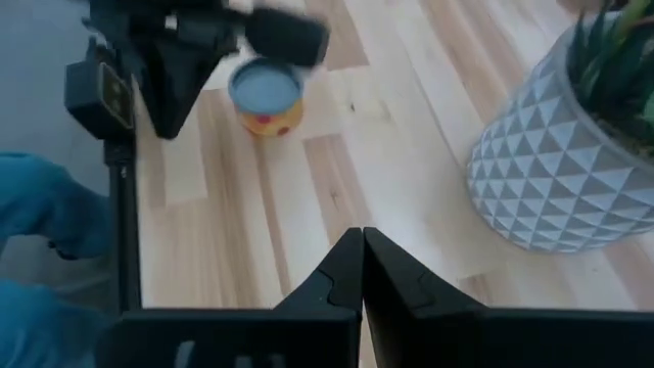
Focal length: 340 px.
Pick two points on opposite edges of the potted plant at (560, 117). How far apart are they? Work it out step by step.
Actual size: about 14.8 cm
Edge pixels: (560, 38), (560, 250)
Size in the image = 250 - 38 = 212 px
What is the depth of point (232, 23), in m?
0.19
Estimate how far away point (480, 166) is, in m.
0.27
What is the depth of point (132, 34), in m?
0.19
